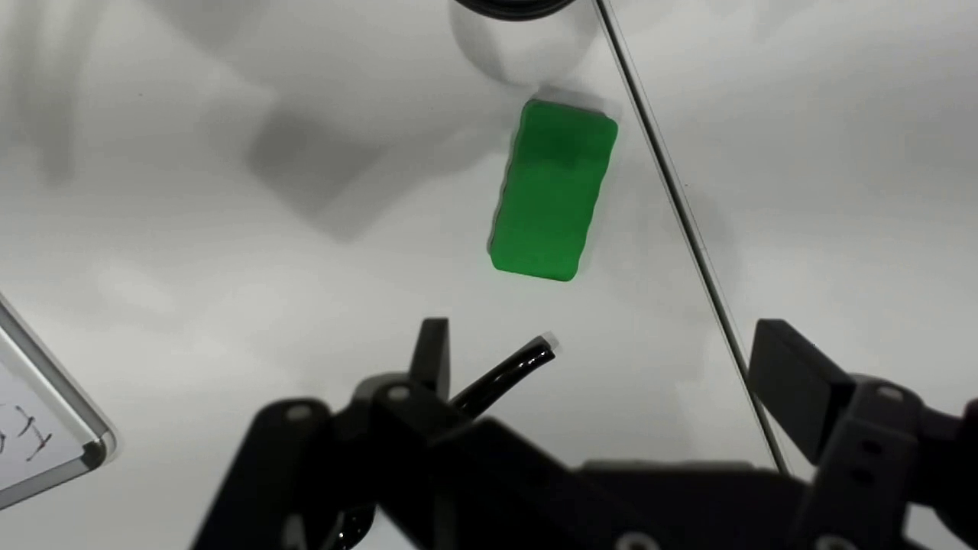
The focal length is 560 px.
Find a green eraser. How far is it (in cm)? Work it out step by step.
Pixel: (565, 134)
Opposite edges: (533, 276), (572, 107)
Size in the image = sqrt((572 - 533)^2 + (276 - 107)^2) = 173 px
Physical size ≈ 10.1 cm
Distance from the camera = focal length * physical size / size in the image = 560 * 10.1 / 173 = 32.7 cm
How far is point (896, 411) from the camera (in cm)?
10.9
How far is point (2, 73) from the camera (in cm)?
30.1
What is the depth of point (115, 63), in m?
0.305
